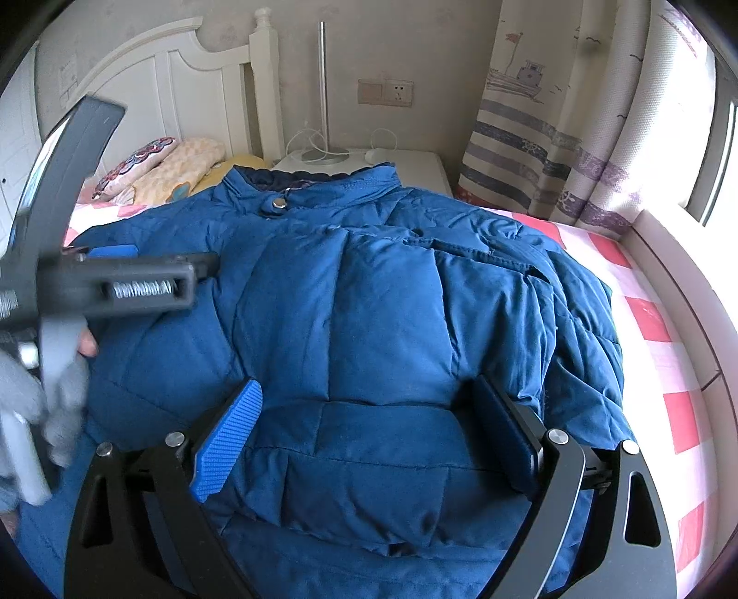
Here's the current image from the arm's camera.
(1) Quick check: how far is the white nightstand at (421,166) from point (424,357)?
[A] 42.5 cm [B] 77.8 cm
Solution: [B]
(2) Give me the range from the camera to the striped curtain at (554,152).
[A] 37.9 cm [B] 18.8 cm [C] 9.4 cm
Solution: [A]
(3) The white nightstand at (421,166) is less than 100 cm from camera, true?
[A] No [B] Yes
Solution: [B]
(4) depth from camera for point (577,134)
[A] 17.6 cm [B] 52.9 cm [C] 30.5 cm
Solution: [C]
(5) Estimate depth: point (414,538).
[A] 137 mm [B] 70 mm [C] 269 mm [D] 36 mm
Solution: [B]
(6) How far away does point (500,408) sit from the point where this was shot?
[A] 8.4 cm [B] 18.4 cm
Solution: [A]
